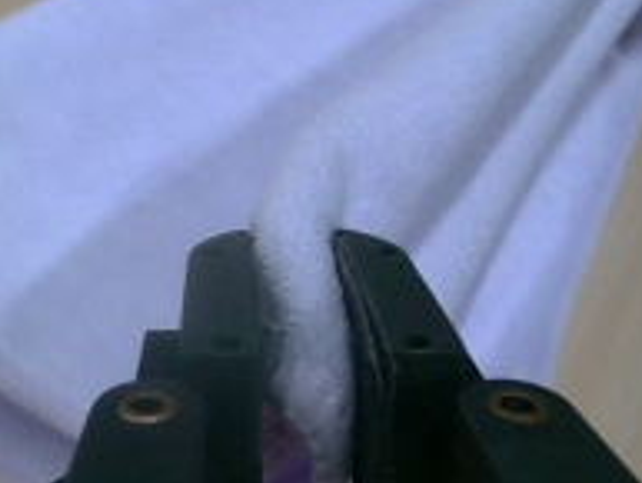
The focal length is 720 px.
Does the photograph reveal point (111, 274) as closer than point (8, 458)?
No

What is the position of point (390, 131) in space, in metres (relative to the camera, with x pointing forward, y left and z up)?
(0.158, -0.014, 0.023)

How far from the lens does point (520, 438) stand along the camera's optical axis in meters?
0.068

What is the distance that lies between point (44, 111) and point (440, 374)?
151 mm

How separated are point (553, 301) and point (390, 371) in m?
0.172

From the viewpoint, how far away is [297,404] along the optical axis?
9.1 cm

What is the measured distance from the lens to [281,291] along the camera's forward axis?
0.098 m

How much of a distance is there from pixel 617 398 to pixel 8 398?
174mm

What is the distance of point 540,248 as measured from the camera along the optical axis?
9.67 inches

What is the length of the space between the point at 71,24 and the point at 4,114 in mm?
44

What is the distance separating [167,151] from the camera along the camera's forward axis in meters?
0.201

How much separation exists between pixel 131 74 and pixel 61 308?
86 mm

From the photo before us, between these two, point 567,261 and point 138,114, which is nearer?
point 138,114

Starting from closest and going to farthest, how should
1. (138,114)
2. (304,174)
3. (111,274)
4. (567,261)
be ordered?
(304,174)
(111,274)
(138,114)
(567,261)

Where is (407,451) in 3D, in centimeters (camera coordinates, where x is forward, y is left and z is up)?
(7.8, -0.9, -2.2)

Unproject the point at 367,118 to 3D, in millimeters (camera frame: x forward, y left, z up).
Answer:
(157, -9, 26)

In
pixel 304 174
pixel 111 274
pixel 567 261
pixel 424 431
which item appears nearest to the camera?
pixel 424 431

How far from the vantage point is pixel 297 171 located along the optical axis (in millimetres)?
130

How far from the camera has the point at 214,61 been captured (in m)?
0.231

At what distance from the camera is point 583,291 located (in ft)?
0.823

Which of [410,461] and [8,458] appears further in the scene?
[8,458]

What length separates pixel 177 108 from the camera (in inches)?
8.36

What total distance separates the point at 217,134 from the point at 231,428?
147 mm
